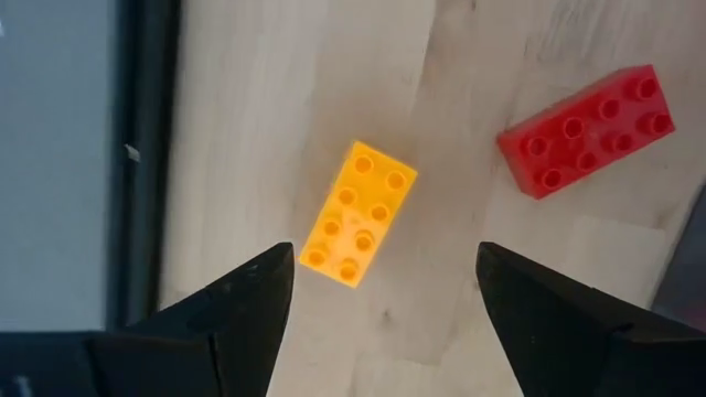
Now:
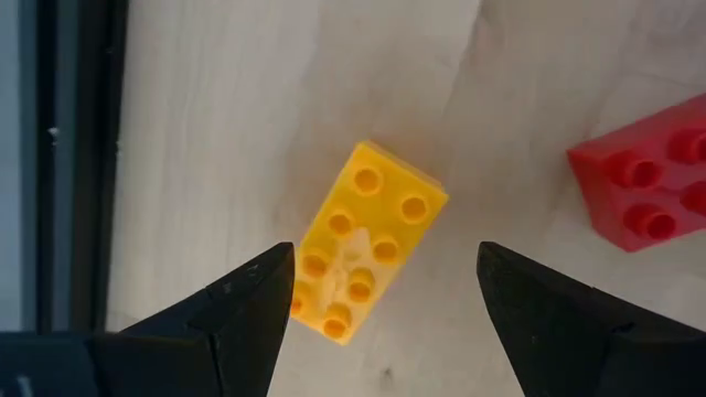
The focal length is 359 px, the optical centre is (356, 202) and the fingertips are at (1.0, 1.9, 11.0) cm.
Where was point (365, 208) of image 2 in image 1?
[363, 184]
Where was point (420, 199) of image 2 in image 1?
[399, 174]
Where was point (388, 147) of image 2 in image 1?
[373, 143]
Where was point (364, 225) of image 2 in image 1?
[363, 196]
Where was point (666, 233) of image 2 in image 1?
[556, 182]
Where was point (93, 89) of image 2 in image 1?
[159, 115]
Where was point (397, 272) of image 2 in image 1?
[388, 228]
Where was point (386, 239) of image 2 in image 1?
[379, 205]
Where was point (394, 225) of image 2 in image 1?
[383, 194]
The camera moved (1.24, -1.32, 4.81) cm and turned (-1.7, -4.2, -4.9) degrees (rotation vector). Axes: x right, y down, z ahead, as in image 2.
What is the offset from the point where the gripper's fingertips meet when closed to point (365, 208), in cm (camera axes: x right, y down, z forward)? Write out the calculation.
In image 1: (363, 184)
Lens distortion: small
Without the rotation = (363, 184) rotated by (1.7, 4.2, 4.9) degrees = (391, 175)
Shift in y = 175 - 208 = -33 px
Pixels from centre = 175 - 202 = -27 px
Depth = (focal length * move down - pixels from centre * move ahead) / shift = (359 * (-1.32) - (-27) * 4.81) / (-33) = (-473.88 - (-129.87)) / (-33) = -344.01 / (-33) = 10.4 cm
Right of the camera = (x - centre x) * depth / focal length = (365 - 356) * 10.4 / 359 = 0.3 cm
Down from the camera = (y - centre y) * depth / focal length = (208 - 202) * 10.4 / 359 = 0.2 cm
From the fingertips = (right, down, depth) - fingertips = (0.3, 0.2, 10.4) - (1.0, 1.9, 11.0) = (-0.7, -1.7, -0.6) cm
If I closed now, would that point be between the fingertips? maybe
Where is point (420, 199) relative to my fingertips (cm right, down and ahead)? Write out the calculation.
In image 1: (399, 174)
Lens distortion: small
Without the rotation = (399, 174) rotated by (1.7, 4.2, 4.9) degrees = (429, 168)
Shift in y = 168 - 199 = -31 px
Pixels from centre = 168 - 202 = -34 px
Depth = (focal length * move down - pixels from centre * move ahead) / shift = (359 * (-1.32) - (-34) * 4.81) / (-31) = (-473.88 - (-163.54)) / (-31) = -310.34 / (-31) = 10.0 cm
Right of the camera = (x - centre x) * depth / focal length = (420 - 356) * 10.0 / 359 = 1.8 cm
Down from the camera = (y - centre y) * depth / focal length = (199 - 202) * 10.0 / 359 = -0.1 cm
From the fingertips = (right, down, depth) - fingertips = (1.8, -0.1, 10.0) - (1.0, 1.9, 11.0) = (0.8, -2.0, -1.0) cm
If I closed now, would that point be between the fingertips? no
